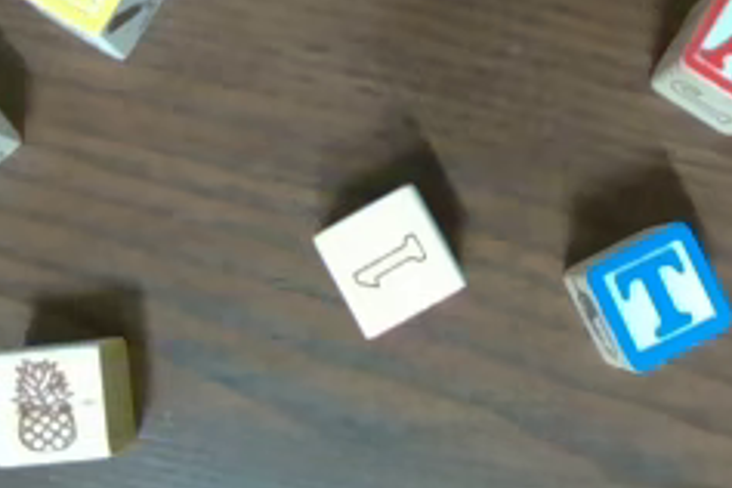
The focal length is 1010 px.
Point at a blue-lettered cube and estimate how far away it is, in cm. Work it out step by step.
Location: (650, 298)
Edges: (621, 242), (676, 353)
Span in pixels = √((676 - 621)² + (353 - 242)²) = 124 px
Real span ≈ 3.2 cm
Distance from the camera = focal length · real span / span in pixels = 1010 · 3.2 / 124 = 26.1 cm
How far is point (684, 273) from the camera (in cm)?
26.0
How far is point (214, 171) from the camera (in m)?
0.288
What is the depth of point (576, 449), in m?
0.290
